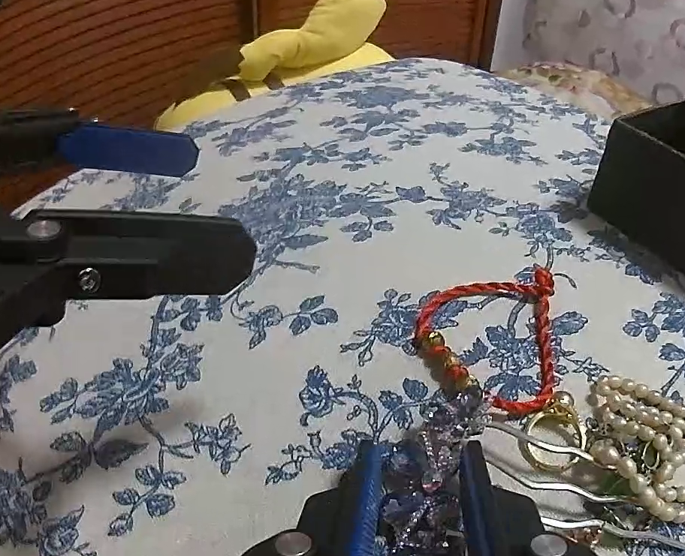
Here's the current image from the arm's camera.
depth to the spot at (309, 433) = 5 inches.
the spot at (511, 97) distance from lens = 14 inches.
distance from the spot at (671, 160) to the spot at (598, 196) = 2 inches.
